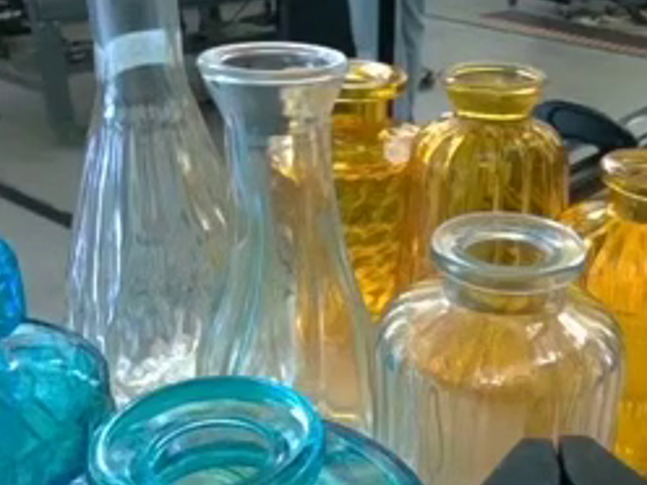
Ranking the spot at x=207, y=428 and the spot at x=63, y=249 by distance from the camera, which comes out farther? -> The spot at x=63, y=249.
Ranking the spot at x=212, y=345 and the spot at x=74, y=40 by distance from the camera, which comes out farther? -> The spot at x=74, y=40.
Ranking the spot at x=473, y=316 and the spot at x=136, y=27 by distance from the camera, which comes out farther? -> The spot at x=136, y=27.
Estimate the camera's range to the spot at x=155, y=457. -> 13.0 centimetres.
